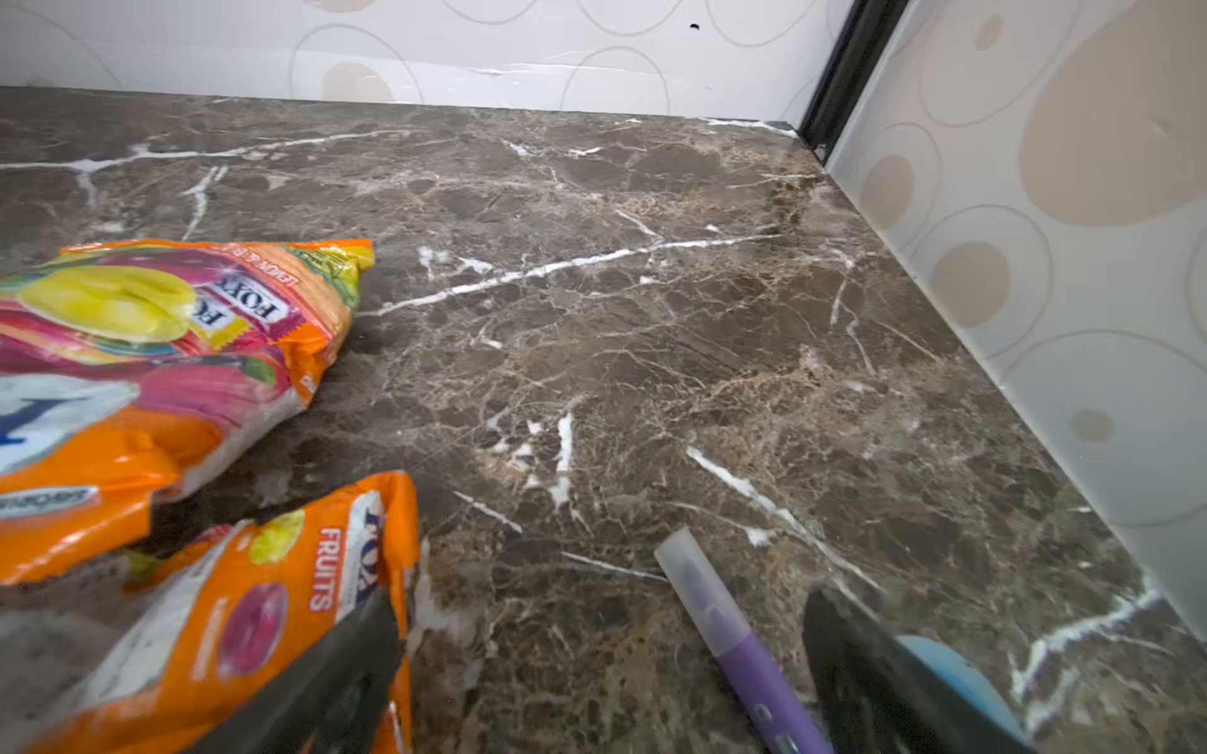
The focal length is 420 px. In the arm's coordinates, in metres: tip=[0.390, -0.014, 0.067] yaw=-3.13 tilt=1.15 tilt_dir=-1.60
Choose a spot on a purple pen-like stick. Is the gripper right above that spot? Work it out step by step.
Purple pen-like stick: at (789, 715)
Going straight down, the gripper lands at: (587, 654)
Offset right in the image: about 0.058 m
Offset up in the image: about -0.015 m
Image right, in the arm's axes = (cos(yaw), sin(yaw)) = (cos(-3.13), sin(-3.13)) = (-1.000, -0.012)
Image up, in the arm's axes = (-sin(yaw), cos(yaw)) = (0.012, -1.000)
Move = offset right * image right + offset up * image up = 0.058 * (-1.000, -0.012) + (-0.015) * (0.012, -1.000) = (-0.058, 0.014) m
New position = tip + move = (0.390, -0.014) + (-0.058, 0.014) = (0.332, 0.000) m
Length of the move = sqrt((-0.058)^2 + 0.014^2) = 0.060 m
Lined up (within 0.02 m)? 0.060 >= 0.02, so no
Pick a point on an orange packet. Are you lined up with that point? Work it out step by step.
Orange packet: at (253, 592)
Going straight down, the gripper lands at: (587, 654)
Offset right in the image: about -0.083 m
Offset up in the image: about 0.003 m
Image right, in the arm's axes = (cos(yaw), sin(yaw)) = (cos(-3.13), sin(-3.13)) = (-1.000, -0.012)
Image up, in the arm's axes = (-sin(yaw), cos(yaw)) = (0.012, -1.000)
Move = offset right * image right + offset up * image up = -0.083 * (-1.000, -0.012) + 0.003 * (0.012, -1.000) = (0.083, -0.002) m
New position = tip + move = (0.390, -0.014) + (0.083, -0.002) = (0.473, -0.016) m
Length of the move = sqrt(0.083^2 + (-0.002)^2) = 0.083 m
Lined up (within 0.02 m)? 0.083 >= 0.02, so no
